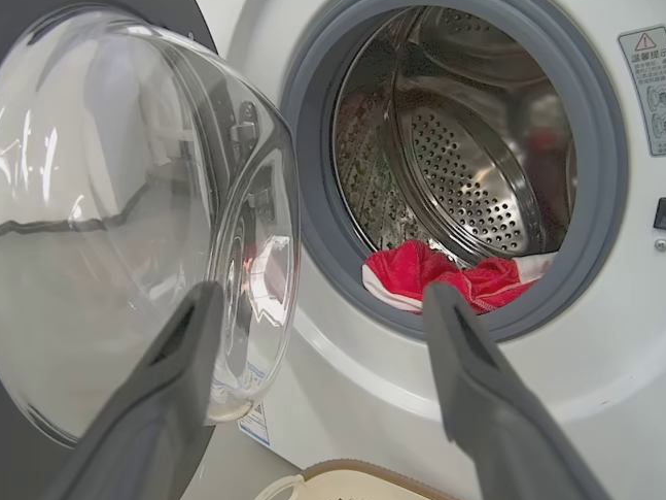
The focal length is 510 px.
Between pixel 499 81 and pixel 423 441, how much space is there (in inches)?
19.01

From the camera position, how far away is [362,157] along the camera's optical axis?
0.686 m

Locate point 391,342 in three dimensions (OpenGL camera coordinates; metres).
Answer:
(0.059, -0.094, -0.532)

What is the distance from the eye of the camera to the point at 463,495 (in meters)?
0.514

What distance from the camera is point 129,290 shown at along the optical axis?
11.61 inches

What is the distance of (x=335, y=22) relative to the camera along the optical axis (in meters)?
0.426

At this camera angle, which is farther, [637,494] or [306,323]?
[306,323]

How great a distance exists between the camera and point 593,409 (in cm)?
40.1

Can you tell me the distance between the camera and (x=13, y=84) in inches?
8.91

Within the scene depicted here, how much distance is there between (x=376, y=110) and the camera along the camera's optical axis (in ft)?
2.330

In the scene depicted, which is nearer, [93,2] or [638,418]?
[93,2]

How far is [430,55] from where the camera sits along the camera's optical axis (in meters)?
0.700

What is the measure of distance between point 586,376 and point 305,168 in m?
0.315

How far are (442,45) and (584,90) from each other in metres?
0.395

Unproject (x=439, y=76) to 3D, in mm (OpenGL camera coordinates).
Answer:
(152, 250, -724)

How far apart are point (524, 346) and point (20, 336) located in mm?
369

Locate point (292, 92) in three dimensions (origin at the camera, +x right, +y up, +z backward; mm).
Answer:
(-40, 154, -483)

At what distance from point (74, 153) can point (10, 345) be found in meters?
0.101

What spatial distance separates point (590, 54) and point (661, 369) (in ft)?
0.714

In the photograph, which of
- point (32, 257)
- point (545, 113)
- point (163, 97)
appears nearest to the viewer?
point (32, 257)

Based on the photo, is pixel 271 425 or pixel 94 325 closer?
pixel 94 325

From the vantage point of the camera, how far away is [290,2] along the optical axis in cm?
44.6

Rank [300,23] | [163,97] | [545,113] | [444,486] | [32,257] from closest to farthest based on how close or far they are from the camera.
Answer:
[32,257] → [163,97] → [300,23] → [444,486] → [545,113]
